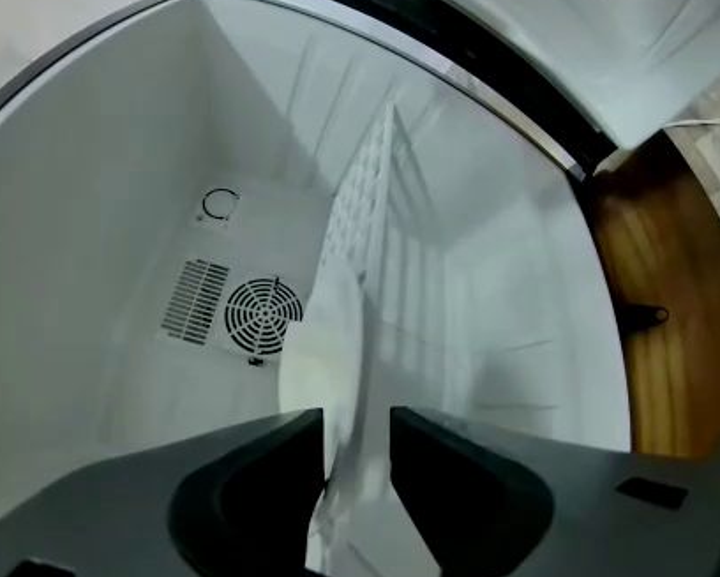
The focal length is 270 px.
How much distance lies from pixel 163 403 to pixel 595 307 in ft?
1.413

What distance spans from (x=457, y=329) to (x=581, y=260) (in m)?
0.186

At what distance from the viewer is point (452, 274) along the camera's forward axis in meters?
0.404

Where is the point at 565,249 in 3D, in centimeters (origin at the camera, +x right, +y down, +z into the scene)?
(22.8, -4.2, 25.4)

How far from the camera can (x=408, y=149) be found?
10.56 inches

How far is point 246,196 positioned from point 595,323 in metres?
0.411

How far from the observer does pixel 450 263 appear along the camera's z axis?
1.345ft

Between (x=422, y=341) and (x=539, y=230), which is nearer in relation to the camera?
(x=539, y=230)

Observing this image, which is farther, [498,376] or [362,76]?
[498,376]

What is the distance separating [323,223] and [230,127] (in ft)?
0.522

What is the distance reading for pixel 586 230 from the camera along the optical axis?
23.7 centimetres

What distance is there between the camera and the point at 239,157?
0.289m

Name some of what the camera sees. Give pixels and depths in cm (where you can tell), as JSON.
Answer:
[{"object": "white plate", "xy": [315, 353]}, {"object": "round fan grille", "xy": [262, 313], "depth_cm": 27.6}, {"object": "white wire shelf", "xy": [382, 214]}]

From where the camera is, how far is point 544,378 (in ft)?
0.792

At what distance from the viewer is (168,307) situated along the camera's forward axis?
242 mm

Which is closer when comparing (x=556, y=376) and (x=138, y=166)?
(x=138, y=166)

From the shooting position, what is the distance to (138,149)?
16.7 centimetres

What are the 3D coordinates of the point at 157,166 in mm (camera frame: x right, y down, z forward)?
(-190, -114, 201)
